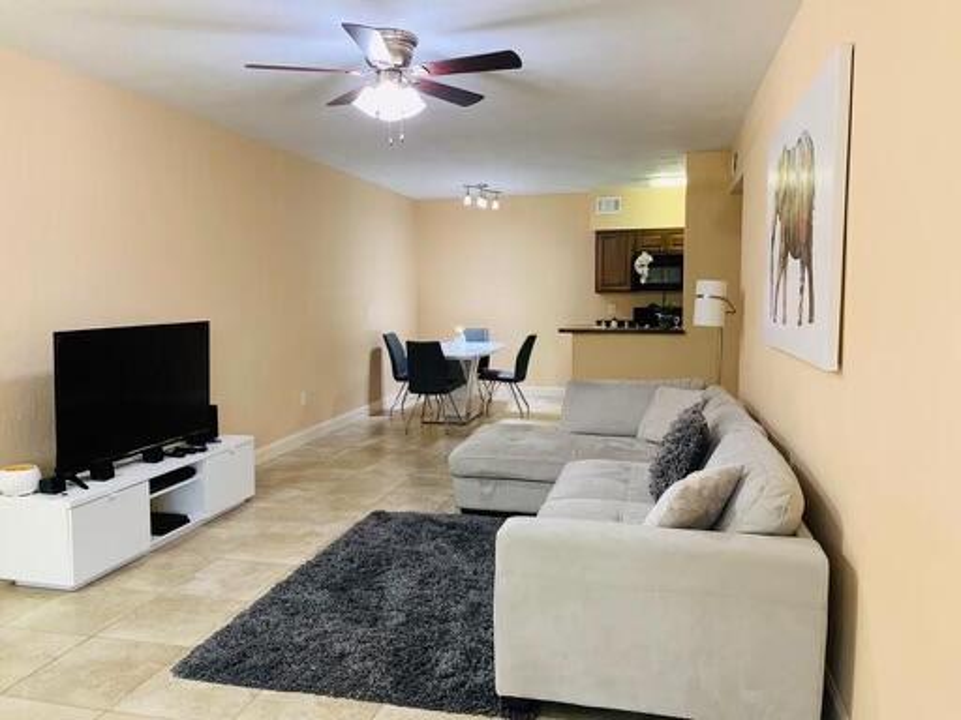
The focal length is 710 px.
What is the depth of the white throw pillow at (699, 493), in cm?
224.4
